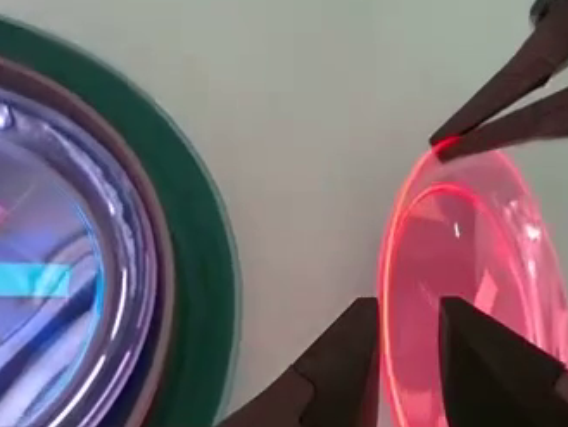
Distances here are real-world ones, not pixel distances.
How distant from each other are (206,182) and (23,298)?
78 mm

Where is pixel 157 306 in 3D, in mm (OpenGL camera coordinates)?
(-44, -33, -203)

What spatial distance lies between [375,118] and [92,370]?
196 millimetres

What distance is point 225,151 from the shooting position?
0.920ft

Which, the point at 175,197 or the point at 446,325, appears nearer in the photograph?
the point at 446,325

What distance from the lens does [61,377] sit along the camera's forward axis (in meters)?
0.20

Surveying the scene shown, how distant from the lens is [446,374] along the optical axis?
0.302ft

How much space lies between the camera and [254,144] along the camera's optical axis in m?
0.29

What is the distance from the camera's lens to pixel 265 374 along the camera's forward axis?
234 mm

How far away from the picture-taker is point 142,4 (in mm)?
312

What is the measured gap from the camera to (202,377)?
0.652 ft

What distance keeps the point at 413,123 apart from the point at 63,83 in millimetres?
181

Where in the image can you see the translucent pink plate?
(489,303)

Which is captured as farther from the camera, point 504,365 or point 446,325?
point 446,325

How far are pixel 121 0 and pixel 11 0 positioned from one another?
5.2cm

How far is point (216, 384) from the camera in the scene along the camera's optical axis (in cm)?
19.9

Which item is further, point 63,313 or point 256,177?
point 256,177

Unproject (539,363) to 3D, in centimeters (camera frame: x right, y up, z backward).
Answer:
(3.4, -2.0, -7.1)
